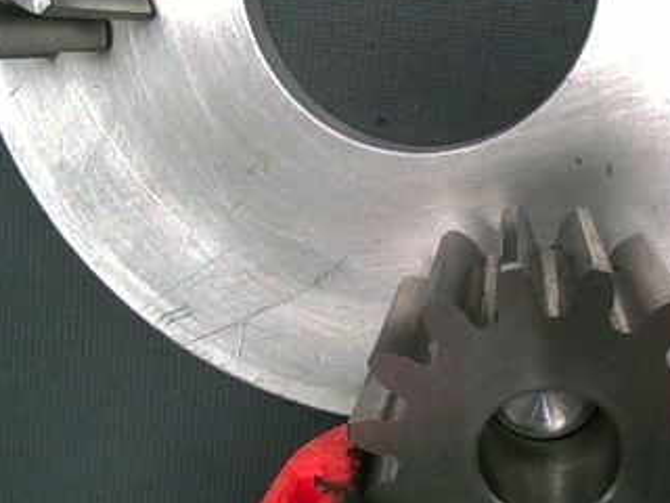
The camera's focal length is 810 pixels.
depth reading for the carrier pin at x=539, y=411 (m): 0.092
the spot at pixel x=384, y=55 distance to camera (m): 0.124
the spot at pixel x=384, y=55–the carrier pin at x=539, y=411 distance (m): 0.061
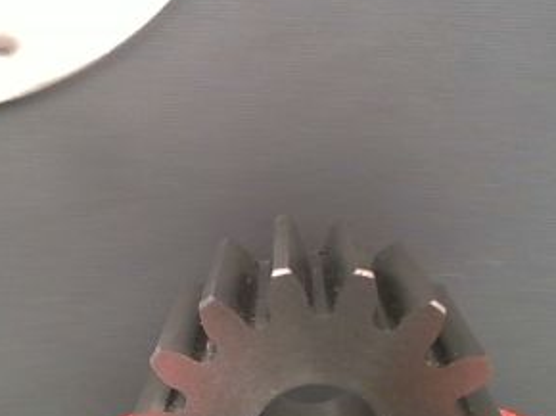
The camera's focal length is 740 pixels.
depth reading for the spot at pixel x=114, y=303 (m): 0.156
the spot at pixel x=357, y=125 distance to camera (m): 0.152
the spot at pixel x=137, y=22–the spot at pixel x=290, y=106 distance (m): 0.034
